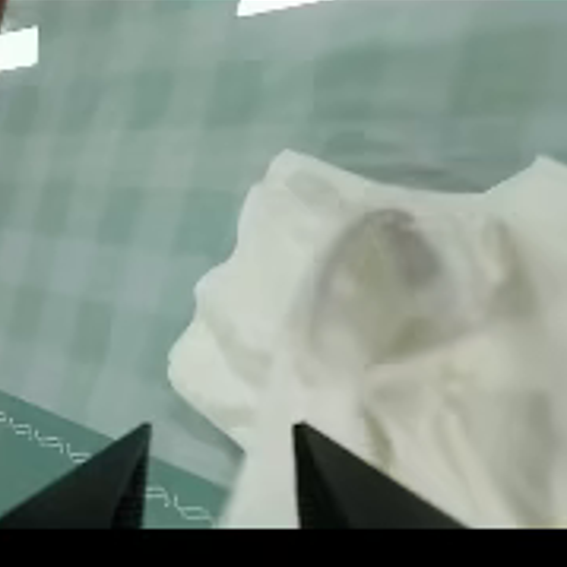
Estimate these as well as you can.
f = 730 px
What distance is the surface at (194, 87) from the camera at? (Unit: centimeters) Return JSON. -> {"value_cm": 44.3}
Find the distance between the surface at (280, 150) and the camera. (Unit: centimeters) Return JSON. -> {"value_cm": 38.5}
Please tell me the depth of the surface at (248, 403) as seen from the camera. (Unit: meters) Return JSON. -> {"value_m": 0.347}
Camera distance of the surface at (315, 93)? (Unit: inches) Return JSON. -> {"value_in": 15.0}
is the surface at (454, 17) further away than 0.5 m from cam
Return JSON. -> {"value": false}
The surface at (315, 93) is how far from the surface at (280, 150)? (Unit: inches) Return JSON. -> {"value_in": 1.3}
